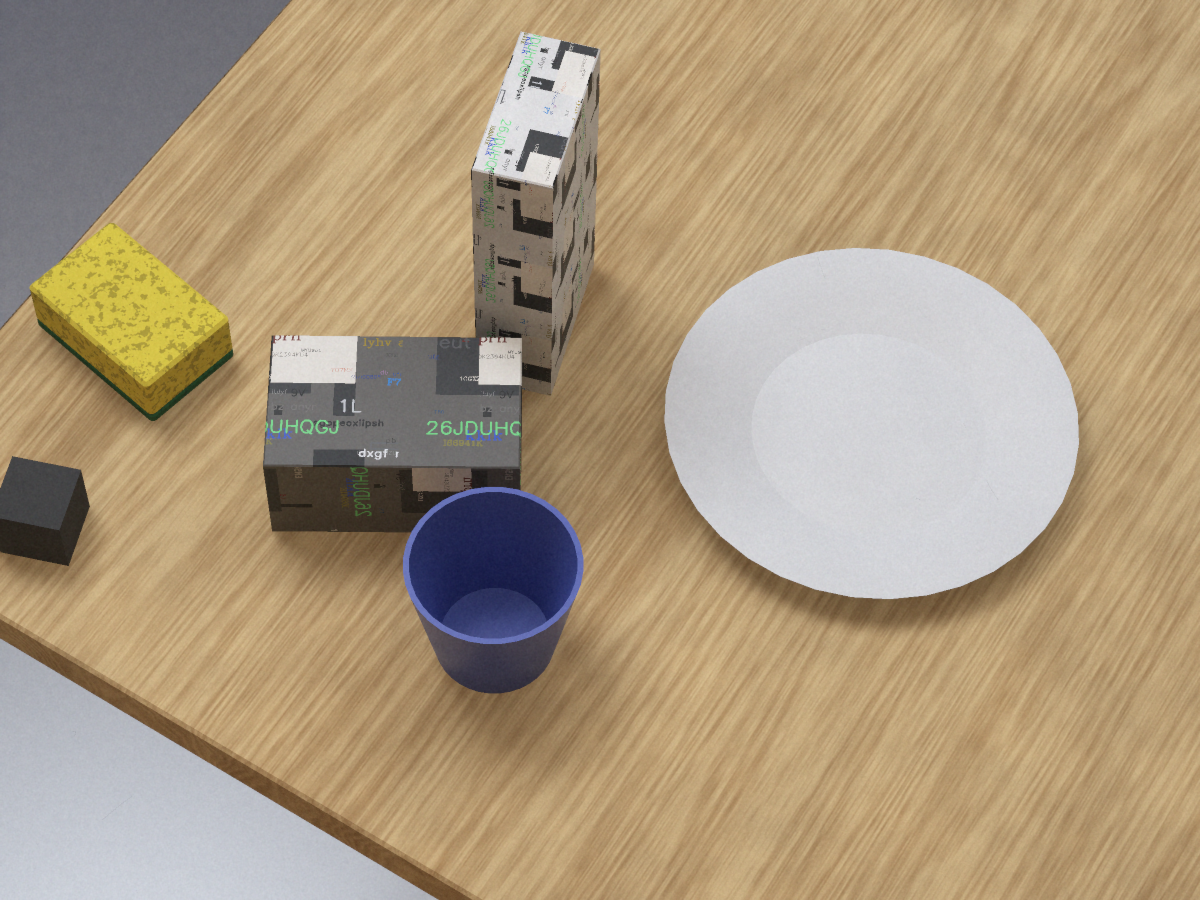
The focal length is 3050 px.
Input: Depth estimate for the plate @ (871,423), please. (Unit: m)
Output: 1.64
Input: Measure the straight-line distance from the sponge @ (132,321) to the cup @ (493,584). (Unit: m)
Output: 0.24
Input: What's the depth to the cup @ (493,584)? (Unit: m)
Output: 1.58
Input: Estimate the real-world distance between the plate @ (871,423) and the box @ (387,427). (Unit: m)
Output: 0.27
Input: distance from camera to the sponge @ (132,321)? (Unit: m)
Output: 1.62
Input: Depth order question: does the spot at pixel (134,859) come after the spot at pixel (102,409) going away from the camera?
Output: yes
